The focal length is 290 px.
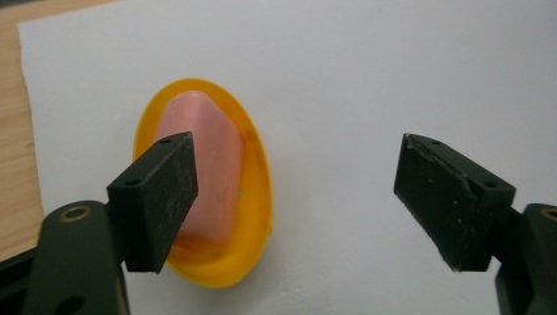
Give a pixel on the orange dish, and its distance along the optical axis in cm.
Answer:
[254, 197], 17.7 cm

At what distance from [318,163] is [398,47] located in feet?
0.546

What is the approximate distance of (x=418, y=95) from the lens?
0.265m

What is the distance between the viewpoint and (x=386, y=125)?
24.6cm

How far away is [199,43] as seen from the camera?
27.8 centimetres

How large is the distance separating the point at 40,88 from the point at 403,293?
0.326 meters

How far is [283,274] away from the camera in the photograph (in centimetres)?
18.4

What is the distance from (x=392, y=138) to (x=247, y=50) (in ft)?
0.520

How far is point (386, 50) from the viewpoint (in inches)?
11.47

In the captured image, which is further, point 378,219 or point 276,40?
point 276,40

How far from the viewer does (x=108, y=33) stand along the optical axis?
10.86 inches

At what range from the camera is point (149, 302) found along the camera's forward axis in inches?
6.78

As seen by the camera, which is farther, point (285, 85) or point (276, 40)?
point (276, 40)

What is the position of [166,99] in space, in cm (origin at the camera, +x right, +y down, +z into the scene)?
(-7.1, -3.7, 17.9)

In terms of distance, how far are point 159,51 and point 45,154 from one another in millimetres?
129

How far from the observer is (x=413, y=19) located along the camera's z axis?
0.319 metres

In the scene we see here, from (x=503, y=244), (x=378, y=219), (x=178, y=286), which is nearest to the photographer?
(x=503, y=244)

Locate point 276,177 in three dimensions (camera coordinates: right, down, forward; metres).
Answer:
(-0.002, 0.015, 0.216)
